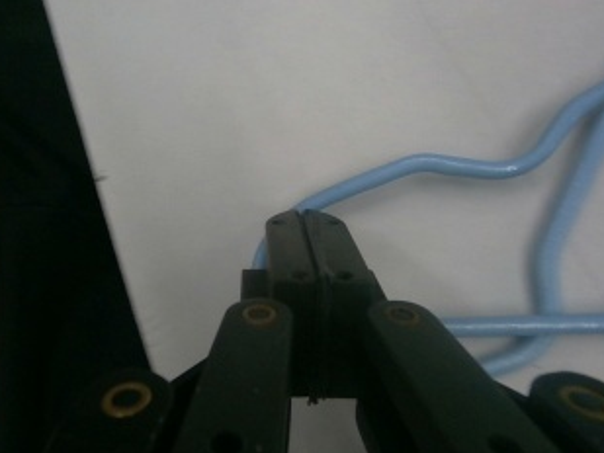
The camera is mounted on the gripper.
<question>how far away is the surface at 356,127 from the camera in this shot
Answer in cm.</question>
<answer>Roughly 11.9 centimetres from the viewpoint.</answer>
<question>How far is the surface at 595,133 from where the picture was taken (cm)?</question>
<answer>Roughly 11.0 centimetres.</answer>
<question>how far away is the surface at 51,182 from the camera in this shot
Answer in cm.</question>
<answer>Approximately 21.0 centimetres.</answer>
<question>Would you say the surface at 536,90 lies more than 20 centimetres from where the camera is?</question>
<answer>No.</answer>
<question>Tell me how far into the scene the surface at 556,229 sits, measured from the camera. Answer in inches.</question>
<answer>About 4.2 inches.</answer>
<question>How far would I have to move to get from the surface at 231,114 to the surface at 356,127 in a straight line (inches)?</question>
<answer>roughly 1.5 inches</answer>
